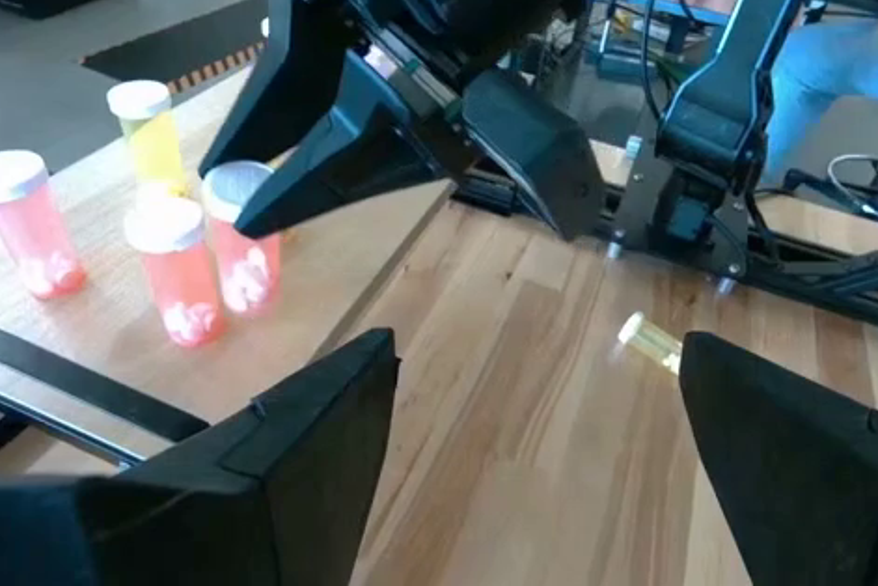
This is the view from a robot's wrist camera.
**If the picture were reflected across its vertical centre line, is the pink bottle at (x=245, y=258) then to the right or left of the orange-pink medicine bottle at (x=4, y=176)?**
left

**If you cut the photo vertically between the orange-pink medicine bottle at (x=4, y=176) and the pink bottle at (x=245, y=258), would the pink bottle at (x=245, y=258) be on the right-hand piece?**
yes

